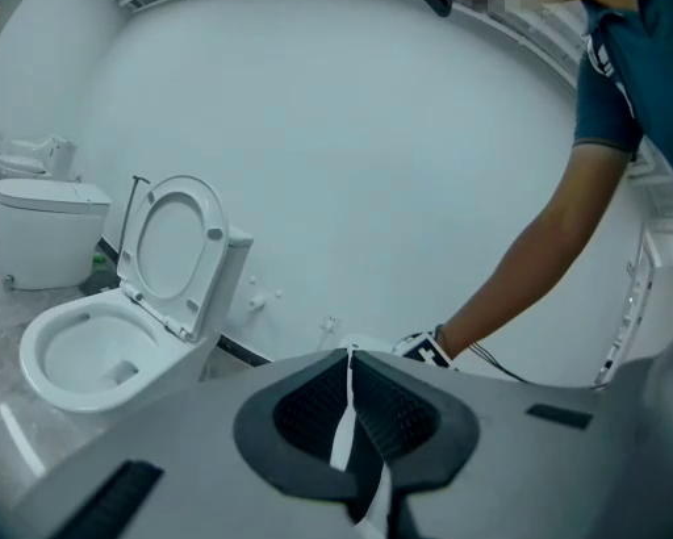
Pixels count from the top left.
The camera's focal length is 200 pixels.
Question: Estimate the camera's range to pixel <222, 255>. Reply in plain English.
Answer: Pixel <222, 255> has a depth from the camera of 0.463 metres.

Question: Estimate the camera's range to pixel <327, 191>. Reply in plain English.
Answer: Pixel <327, 191> has a depth from the camera of 0.822 metres.

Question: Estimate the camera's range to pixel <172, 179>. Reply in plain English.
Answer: Pixel <172, 179> has a depth from the camera of 0.455 metres.

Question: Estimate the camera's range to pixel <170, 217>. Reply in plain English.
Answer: Pixel <170, 217> has a depth from the camera of 0.462 metres.

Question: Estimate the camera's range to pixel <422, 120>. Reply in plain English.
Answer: Pixel <422, 120> has a depth from the camera of 0.737 metres.

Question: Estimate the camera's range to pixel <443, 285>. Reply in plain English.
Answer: Pixel <443, 285> has a depth from the camera of 0.844 metres.

